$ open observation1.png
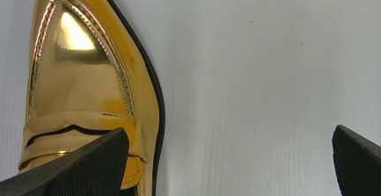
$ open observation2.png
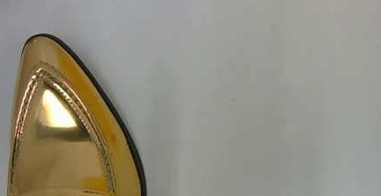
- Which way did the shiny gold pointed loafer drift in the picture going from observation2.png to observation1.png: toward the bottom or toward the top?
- toward the top
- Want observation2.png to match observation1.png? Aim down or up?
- down
